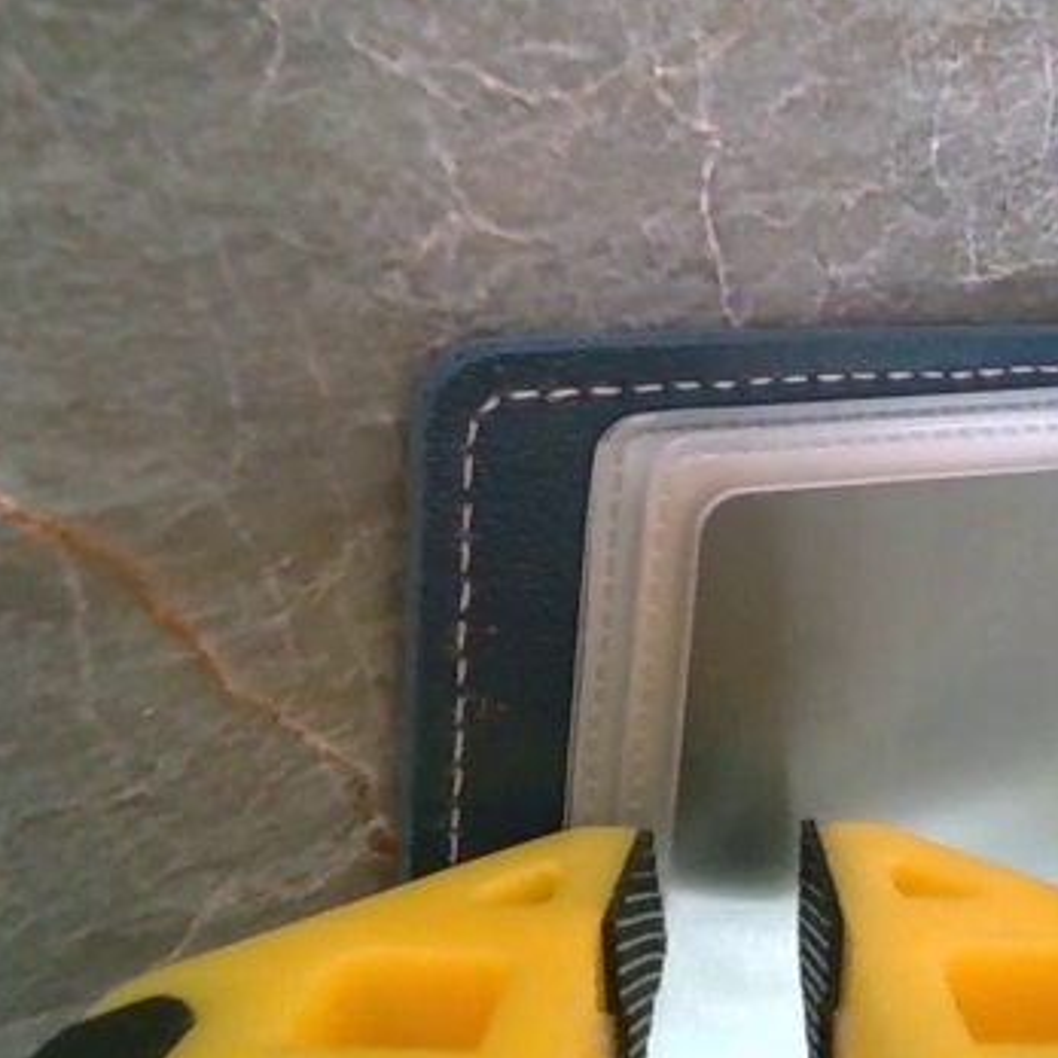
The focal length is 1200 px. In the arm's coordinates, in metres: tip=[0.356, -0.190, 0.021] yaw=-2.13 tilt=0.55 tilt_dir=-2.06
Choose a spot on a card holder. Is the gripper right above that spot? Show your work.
Card holder: pixel (501, 614)
Spot straight below the gripper: (698, 850)
Offset right in the image ≈ -0.013 m
Offset up in the image ≈ 0.025 m
Image right, in the arm's axes = (cos(yaw), sin(yaw)) = (cos(-2.13), sin(-2.13)) = (-0.531, -0.848)
Image up, in the arm's axes = (-sin(yaw), cos(yaw)) = (0.848, -0.531)
Move = offset right × image right + offset up × image up = -0.013 × (-0.531, -0.848) + 0.025 × (0.848, -0.531) = (0.028, -0.002) m
New position = tip + move = (0.356, -0.190) + (0.028, -0.002) = (0.384, -0.192) m
Distance to move = √(0.028² + (-0.002)²) = 0.028 m
Lined up (within 0.02 m)? 0.028 ≥ 0.02, so no
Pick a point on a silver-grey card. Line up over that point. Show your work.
Silver-grey card: pixel (965, 644)
Spot straight below the gripper: (698, 850)
Offset right in the image ≈ 0.027 m
Offset up in the image ≈ 0.010 m
Image right, in the arm's axes = (cos(yaw), sin(yaw)) = (cos(-2.13), sin(-2.13)) = (-0.531, -0.848)
Image up, in the arm's axes = (-sin(yaw), cos(yaw)) = (0.848, -0.531)
Move = offset right × image right + offset up × image up = 0.027 × (-0.531, -0.848) + 0.010 × (0.848, -0.531) = (-0.006, -0.028) m
New position = tip + move = (0.356, -0.190) + (-0.006, -0.028) = (0.350, -0.218) m
Distance to move = √((-0.006)² + (-0.028)²) = 0.029 m
Lined up to begin with (within 0.02 m)? 0.029 ≥ 0.02, so no
